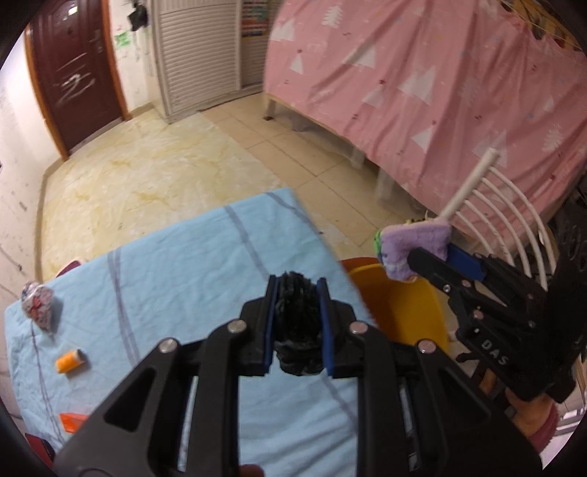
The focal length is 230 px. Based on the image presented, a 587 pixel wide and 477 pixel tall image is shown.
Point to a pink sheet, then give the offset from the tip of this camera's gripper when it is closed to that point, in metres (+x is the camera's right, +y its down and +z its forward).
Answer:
[440,80], offset (0.692, -0.762, 0.612)

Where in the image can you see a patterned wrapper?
(38, 308)

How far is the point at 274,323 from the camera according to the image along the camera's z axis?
0.087 meters

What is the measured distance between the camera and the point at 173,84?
1.368m

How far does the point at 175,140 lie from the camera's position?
4.894ft

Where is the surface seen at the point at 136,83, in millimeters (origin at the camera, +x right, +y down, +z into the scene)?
(-1614, -1485, 1465)

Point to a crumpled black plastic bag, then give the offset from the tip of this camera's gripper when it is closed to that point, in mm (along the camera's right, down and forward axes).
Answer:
(298, 323), offset (1, 7, -35)

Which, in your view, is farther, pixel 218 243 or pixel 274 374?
pixel 218 243

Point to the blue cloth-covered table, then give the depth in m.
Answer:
[183,278], 0.210 m

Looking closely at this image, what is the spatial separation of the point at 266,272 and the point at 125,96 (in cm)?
253.3

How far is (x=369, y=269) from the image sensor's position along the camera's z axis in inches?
14.45

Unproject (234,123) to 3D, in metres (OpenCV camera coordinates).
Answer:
(-0.518, -0.891, 1.666)

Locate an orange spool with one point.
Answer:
[69, 361]

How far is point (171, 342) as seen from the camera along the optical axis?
0.211 ft

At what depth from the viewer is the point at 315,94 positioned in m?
1.257

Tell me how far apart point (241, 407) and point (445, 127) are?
1.235m

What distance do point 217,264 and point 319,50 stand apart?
1415 millimetres

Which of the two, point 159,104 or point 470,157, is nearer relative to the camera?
point 470,157

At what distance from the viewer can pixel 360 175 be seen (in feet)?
4.822

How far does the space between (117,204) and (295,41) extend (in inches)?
61.68

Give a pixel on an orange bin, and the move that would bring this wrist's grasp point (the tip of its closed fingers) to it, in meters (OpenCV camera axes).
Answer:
(403, 312), offset (0.232, 0.141, 0.300)

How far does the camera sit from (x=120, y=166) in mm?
1301

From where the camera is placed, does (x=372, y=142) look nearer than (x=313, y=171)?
Yes
